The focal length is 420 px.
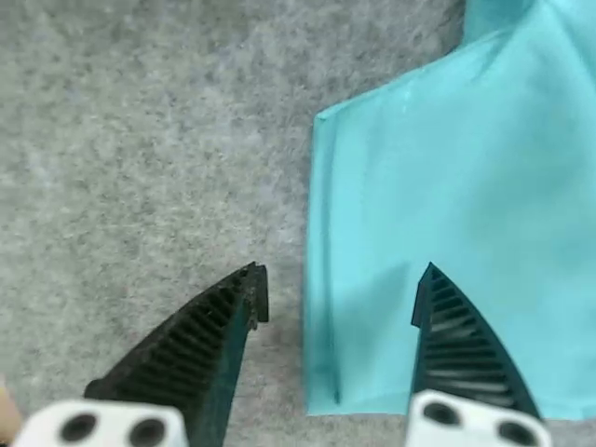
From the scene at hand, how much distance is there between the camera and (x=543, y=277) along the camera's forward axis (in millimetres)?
139

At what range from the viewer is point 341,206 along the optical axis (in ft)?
0.415

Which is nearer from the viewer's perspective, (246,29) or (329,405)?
(246,29)

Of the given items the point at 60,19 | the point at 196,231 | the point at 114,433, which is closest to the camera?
the point at 114,433

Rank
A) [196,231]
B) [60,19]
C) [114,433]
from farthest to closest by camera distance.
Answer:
[196,231]
[60,19]
[114,433]

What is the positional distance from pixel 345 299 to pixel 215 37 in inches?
3.47

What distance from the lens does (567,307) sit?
144 mm

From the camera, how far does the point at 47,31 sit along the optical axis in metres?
0.108

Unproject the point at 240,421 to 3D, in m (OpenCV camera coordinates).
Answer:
(-0.021, 0.081, 0.170)

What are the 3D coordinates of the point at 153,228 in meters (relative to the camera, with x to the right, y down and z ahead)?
(-0.043, 0.003, 0.131)

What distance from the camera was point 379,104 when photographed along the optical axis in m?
0.115

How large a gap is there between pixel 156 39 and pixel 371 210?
75 millimetres

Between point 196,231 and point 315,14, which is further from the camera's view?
point 196,231

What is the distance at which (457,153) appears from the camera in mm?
121

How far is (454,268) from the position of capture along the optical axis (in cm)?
13.7

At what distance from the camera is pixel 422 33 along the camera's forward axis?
0.109 m

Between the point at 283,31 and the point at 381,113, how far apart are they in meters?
0.034

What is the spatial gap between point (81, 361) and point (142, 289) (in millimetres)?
42

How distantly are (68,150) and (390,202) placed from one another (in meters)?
0.094

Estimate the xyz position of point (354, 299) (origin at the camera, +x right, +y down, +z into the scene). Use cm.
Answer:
(2.1, 2.7, 14.1)

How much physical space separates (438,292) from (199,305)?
0.063 m

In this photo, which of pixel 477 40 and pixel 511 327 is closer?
pixel 477 40

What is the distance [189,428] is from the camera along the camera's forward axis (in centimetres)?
7.5
